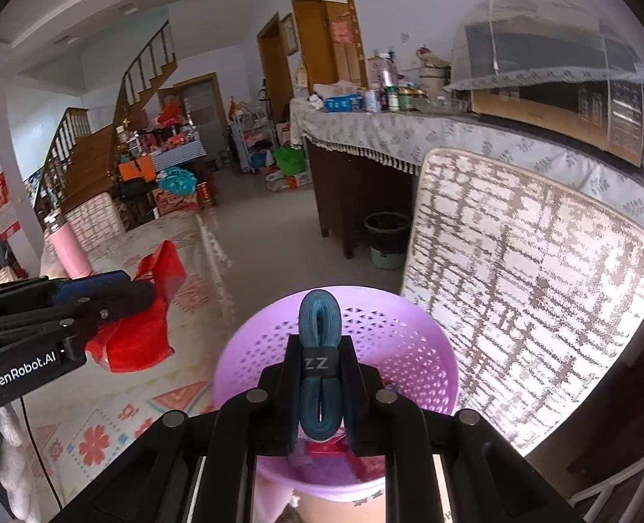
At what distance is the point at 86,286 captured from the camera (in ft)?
0.393

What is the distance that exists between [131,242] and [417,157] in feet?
2.885

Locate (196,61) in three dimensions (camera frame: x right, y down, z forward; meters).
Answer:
(-2.141, -3.513, 3.428)

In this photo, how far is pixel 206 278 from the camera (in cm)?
39.9

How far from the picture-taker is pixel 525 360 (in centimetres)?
29.5

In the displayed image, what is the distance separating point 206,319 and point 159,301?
18.8cm

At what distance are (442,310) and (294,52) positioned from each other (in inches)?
113.63

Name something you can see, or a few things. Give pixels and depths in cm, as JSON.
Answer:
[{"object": "draped bench", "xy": [410, 137], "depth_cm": 79.6}, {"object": "purple basket", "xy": [415, 342], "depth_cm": 27.3}]

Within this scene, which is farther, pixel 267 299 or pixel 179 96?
pixel 179 96

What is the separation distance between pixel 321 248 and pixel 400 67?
1289 mm

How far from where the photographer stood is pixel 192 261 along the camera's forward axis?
0.437 metres

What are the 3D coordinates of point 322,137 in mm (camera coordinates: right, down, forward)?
(4, -654, 1337)

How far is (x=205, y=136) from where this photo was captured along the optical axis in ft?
13.735

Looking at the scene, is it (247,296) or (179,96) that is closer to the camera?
(247,296)

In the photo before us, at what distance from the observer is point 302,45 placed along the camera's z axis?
2.021 meters

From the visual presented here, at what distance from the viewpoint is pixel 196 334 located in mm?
292

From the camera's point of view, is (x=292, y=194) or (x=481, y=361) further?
(x=292, y=194)

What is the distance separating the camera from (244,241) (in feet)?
6.833
